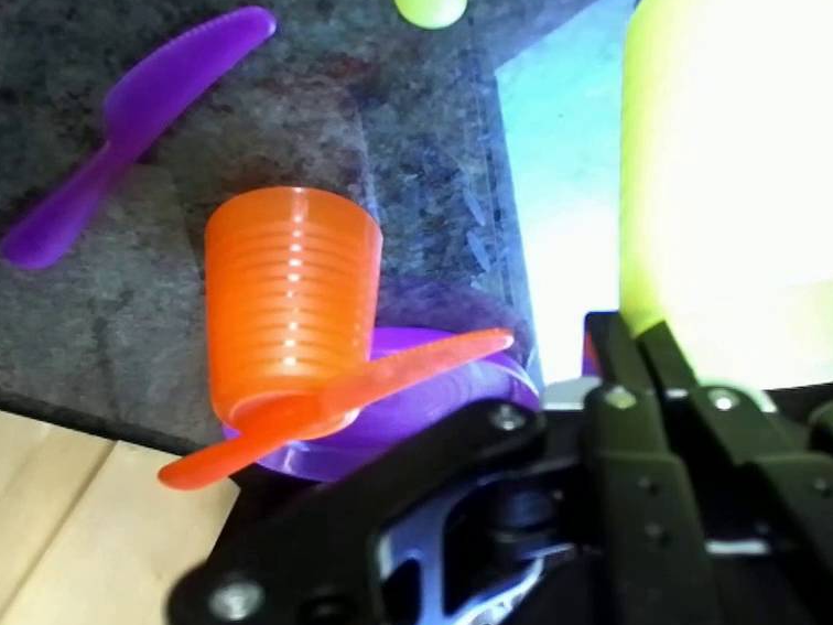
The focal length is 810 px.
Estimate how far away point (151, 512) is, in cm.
49.6
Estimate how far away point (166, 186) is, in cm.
32.2
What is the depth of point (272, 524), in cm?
9.7
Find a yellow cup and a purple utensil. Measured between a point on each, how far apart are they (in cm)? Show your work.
Yellow cup: at (813, 255), depth: about 13.3 cm
Purple utensil: at (157, 89), depth: about 27.7 cm
Difference in the image plane: about 17.5 cm
Depth difference = 27.7 - 13.3 = 14.4 cm
Total distance = sqrt(difference in the image plane^2 + depth difference^2) = sqrt(17.5^2 + 14.4^2) = 22.7 cm
